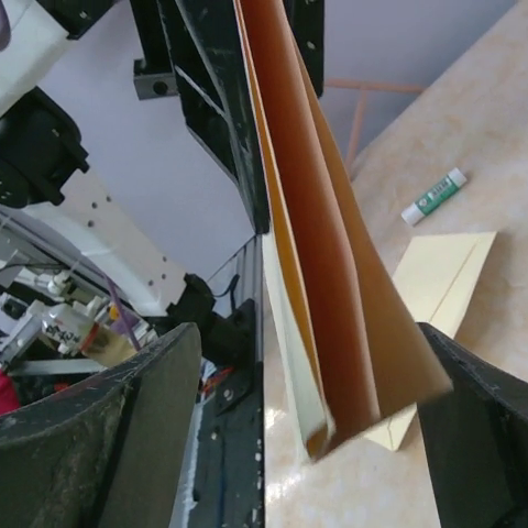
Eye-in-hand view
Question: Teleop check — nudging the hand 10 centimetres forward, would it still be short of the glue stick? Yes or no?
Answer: yes

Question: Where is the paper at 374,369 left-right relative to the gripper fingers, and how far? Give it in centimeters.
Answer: right by 1.1 centimetres

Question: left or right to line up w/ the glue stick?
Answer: right

